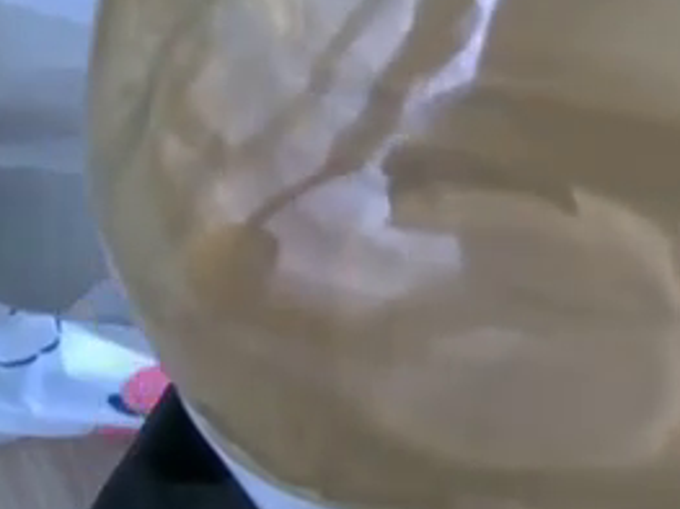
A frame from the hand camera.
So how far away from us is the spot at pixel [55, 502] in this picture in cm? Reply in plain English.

The camera is 35.3 cm from the spot at pixel [55, 502].

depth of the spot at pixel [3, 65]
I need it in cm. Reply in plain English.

Roughly 43.9 cm.

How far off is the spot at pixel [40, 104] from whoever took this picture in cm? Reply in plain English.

Its depth is about 44.9 cm.

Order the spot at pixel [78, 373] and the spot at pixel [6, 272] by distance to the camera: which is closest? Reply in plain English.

The spot at pixel [78, 373] sits closer.

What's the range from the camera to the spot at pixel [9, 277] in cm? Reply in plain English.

Roughly 40.2 cm from the viewpoint.

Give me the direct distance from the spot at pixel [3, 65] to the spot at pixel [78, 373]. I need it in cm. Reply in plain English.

Approximately 18.5 cm.

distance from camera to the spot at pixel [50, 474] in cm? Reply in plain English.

Estimated at 35.9 cm.

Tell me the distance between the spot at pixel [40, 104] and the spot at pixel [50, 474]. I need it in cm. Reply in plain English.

18.9 cm or so.

